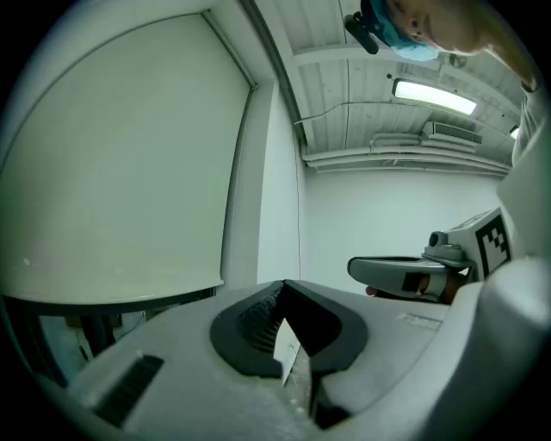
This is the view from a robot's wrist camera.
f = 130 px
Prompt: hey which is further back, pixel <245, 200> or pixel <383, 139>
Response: Pixel <383, 139>.

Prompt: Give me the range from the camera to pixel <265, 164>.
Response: Roughly 0.60 m.

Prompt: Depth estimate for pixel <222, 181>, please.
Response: Roughly 0.57 m.

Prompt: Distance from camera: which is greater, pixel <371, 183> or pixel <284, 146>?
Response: Pixel <371, 183>.

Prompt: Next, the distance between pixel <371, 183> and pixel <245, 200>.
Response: Roughly 2.00 m.

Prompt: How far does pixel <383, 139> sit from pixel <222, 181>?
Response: Roughly 2.05 m.

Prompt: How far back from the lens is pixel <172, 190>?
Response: Roughly 0.35 m.

